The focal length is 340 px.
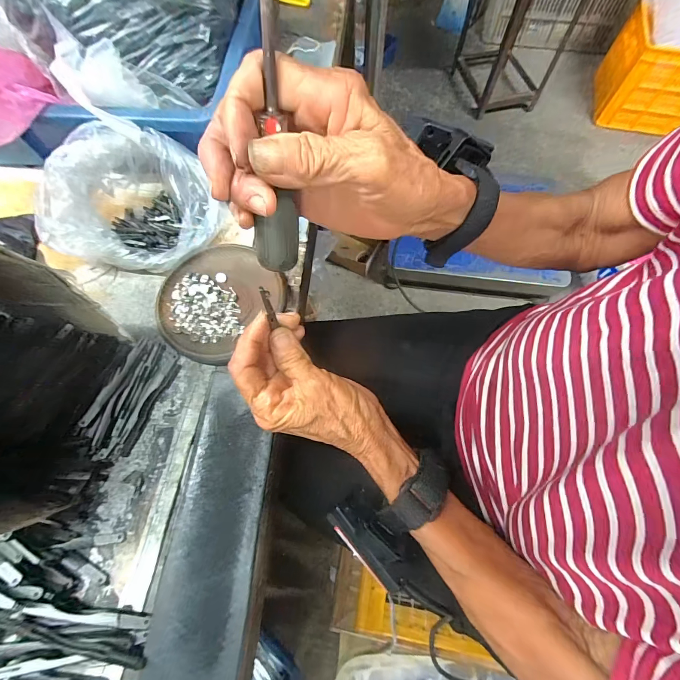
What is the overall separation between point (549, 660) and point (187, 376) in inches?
12.03

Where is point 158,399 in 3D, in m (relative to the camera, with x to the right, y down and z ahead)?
(-0.150, 0.050, 0.281)

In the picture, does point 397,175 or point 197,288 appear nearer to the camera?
point 397,175

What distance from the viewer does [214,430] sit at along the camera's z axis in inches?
10.22

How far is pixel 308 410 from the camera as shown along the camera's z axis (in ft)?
0.72

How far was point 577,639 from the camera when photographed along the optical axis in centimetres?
19.8

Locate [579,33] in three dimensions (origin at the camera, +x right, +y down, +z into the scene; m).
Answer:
(0.974, -1.246, 1.379)

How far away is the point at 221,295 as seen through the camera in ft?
1.03

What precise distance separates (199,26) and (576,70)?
5.883 ft

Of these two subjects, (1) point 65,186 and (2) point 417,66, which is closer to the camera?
(1) point 65,186

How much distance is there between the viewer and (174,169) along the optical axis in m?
0.33

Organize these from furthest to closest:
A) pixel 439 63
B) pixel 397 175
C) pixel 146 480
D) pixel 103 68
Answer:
pixel 439 63
pixel 103 68
pixel 146 480
pixel 397 175

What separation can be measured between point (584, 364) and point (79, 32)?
0.51 meters

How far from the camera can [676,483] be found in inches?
6.15

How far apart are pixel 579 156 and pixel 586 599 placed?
5.016 feet

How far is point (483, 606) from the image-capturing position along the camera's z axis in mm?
208

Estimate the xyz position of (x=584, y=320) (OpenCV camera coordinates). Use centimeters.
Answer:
(16.9, -1.4, 23.4)

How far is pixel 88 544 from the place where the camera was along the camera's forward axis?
238mm

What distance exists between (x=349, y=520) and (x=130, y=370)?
0.685 feet

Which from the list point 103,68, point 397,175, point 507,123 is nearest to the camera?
point 397,175

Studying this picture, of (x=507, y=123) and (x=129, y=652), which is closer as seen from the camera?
(x=129, y=652)

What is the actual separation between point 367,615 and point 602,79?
1856 mm

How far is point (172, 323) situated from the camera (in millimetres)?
297
